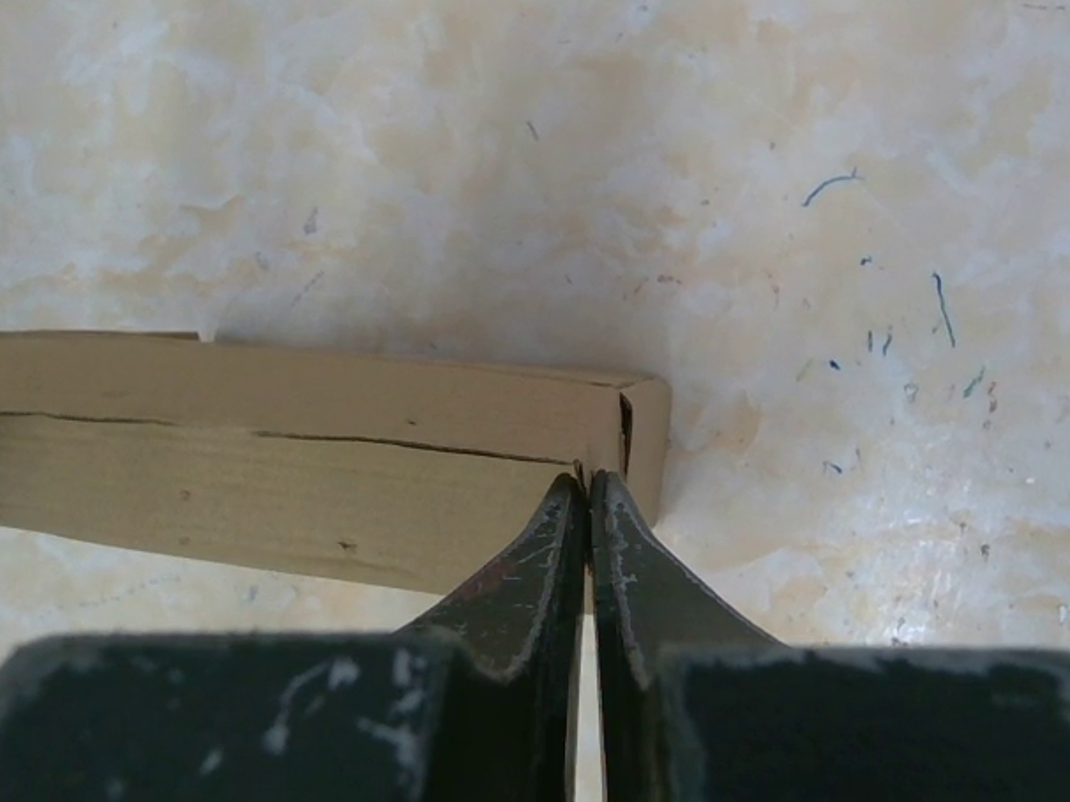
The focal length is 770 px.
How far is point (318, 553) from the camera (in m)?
0.187
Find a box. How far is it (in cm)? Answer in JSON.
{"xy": [359, 467], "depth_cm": 18.3}
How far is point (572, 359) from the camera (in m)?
0.269
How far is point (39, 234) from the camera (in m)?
0.308
